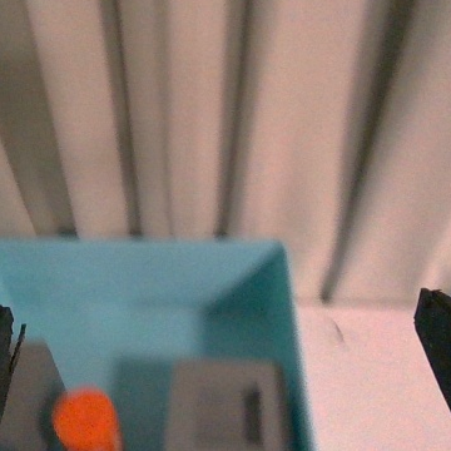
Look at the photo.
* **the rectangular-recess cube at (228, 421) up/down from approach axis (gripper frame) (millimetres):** down: 245
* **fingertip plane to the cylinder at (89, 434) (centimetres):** 14.1
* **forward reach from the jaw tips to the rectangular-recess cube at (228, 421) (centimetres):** 15.1
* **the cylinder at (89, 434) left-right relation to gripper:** left
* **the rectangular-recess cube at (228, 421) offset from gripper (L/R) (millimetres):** right: 45
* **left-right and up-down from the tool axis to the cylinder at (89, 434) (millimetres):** left: 53, down: 247
